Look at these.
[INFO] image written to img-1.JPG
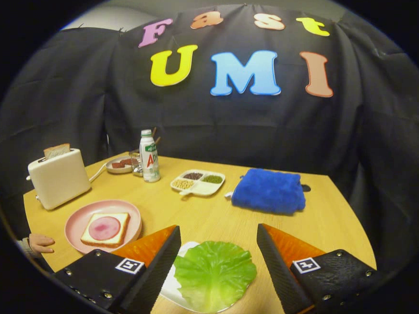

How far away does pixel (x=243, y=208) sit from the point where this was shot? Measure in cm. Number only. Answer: 37.6
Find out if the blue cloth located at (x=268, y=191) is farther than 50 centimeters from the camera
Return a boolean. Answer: False
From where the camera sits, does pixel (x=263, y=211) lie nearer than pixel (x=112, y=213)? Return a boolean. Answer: False
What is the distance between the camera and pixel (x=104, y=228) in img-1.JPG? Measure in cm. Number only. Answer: 24.3
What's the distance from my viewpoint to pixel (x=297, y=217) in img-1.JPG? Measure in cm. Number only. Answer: 31.7
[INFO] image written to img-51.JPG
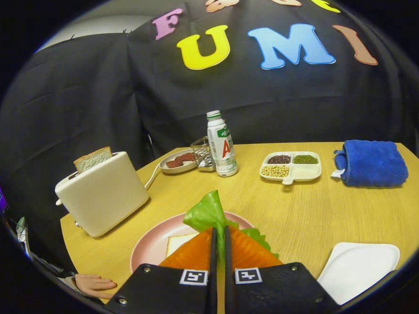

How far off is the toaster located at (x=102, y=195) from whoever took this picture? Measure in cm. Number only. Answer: 28.5
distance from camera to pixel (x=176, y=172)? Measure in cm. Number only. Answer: 53.1
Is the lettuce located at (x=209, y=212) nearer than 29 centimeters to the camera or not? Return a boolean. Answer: True
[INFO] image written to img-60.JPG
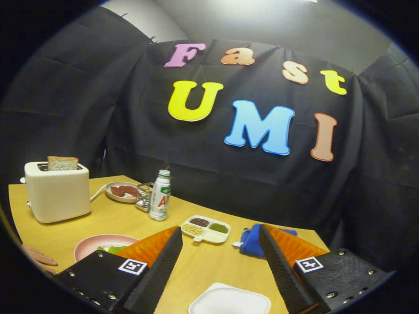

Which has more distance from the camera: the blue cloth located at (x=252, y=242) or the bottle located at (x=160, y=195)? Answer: bottle
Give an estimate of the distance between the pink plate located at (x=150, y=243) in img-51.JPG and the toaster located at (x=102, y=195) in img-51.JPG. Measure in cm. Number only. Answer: 17.3
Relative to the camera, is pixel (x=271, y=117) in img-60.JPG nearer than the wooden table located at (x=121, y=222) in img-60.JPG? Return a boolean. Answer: False
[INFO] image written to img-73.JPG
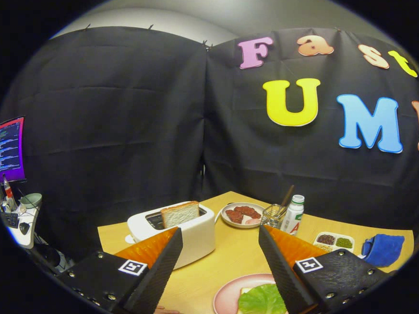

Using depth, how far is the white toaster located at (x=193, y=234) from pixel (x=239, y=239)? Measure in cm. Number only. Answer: 22.8
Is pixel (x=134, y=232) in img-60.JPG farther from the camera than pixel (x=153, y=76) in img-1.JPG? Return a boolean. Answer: False
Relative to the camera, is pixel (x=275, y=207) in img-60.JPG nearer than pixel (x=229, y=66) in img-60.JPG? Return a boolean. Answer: True
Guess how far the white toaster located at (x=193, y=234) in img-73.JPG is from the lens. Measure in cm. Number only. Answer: 31.4
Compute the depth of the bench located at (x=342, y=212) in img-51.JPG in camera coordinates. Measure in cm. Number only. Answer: 18.5
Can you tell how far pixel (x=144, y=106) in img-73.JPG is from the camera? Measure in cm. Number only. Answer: 86.7
